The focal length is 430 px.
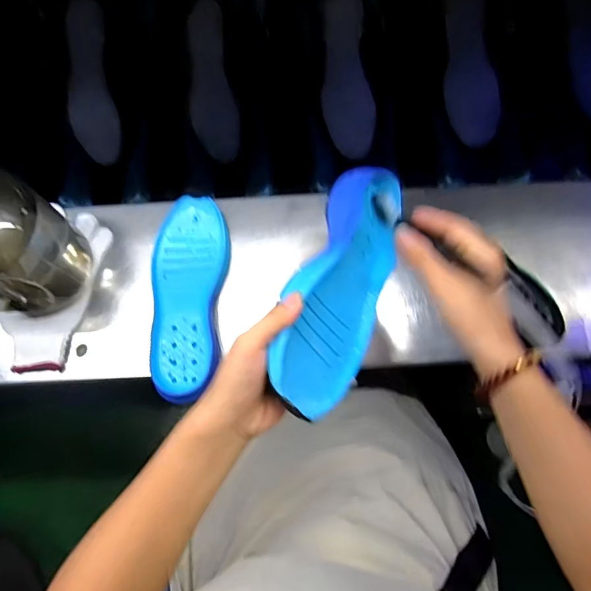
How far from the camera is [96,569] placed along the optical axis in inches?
10.98

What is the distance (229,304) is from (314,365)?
0.25 meters

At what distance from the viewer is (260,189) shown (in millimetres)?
644

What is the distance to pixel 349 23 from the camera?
2.047 ft

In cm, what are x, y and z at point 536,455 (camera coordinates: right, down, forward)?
(17.3, 11.6, 31.5)

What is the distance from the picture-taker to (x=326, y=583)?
28.1 cm

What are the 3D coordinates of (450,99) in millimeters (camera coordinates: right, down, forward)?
(226, -287, 644)

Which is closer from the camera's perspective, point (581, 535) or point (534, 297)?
point (581, 535)

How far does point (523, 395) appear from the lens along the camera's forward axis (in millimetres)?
317

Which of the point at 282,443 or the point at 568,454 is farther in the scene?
the point at 282,443

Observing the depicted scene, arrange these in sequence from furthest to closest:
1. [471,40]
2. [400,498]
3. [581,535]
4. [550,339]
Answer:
[471,40] > [550,339] > [400,498] > [581,535]

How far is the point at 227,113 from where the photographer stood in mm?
630

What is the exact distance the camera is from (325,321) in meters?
0.36

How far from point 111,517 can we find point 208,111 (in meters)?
0.54

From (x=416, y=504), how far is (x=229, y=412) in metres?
0.24

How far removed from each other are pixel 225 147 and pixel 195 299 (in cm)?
24.7

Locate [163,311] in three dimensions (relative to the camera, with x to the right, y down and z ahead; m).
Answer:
(-0.163, 0.020, 0.525)

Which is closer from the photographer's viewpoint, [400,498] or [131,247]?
[400,498]

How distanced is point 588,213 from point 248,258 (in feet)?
1.48

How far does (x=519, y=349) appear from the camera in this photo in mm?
307

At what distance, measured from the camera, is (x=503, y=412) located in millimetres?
333

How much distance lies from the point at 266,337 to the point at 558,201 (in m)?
0.47

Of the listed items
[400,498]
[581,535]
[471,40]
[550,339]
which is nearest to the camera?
[581,535]
